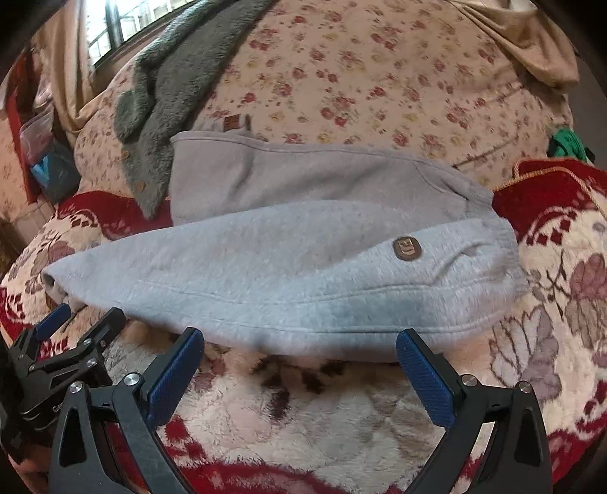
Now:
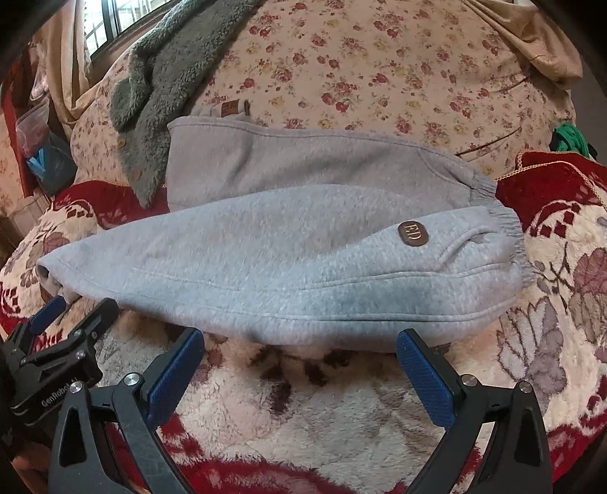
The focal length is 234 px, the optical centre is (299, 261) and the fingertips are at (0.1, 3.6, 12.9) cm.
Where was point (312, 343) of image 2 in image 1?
[309, 354]
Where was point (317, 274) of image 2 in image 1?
[315, 288]
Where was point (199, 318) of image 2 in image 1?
[204, 330]
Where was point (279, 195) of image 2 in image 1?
[280, 211]
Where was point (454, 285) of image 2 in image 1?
[445, 298]
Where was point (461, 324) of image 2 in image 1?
[452, 335]
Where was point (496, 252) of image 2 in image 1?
[488, 265]
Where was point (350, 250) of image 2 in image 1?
[347, 264]
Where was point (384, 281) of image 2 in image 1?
[378, 295]
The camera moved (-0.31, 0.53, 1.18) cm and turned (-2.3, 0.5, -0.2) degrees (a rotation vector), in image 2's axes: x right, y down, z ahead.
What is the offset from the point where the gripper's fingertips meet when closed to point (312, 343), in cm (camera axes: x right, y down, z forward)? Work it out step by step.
In image 1: (309, 354)
Lens distortion: small
Corrected for the turn = (309, 354) rotated by (2.3, -0.5, 0.2) degrees = (307, 343)
Disparity in x = 307 - 312 = -5 px, too small to triangulate
Depth: about 16.1 cm
Right of the camera: about 0.9 cm
Down from the camera: about 5.9 cm
From the fingertips = (right, down, depth) - fingertips = (0.9, 5.9, 16.1) - (0.1, 3.6, 12.9) = (0.8, 2.3, 3.2) cm
Would the fingertips close on that exact spot? no
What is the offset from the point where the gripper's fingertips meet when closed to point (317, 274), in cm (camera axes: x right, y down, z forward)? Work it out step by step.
In image 1: (315, 288)
Lens distortion: small
Corrected for the turn = (315, 288) rotated by (2.3, -0.5, 0.2) degrees = (313, 279)
Disparity in y = 279 - 274 = 5 px, too small to triangulate
Depth: about 21.0 cm
Right of the camera = (x - centre x) * depth / focal length = (317 - 299) * 21.0 / 234 = 1.6 cm
Down from the camera = (y - centre y) * depth / focal length = (274 - 261) * 21.0 / 234 = 1.2 cm
From the fingertips = (right, down, depth) - fingertips = (1.6, 1.2, 21.0) - (0.1, 3.6, 12.9) = (1.5, -2.4, 8.1) cm
Would the fingertips close on that exact spot? no
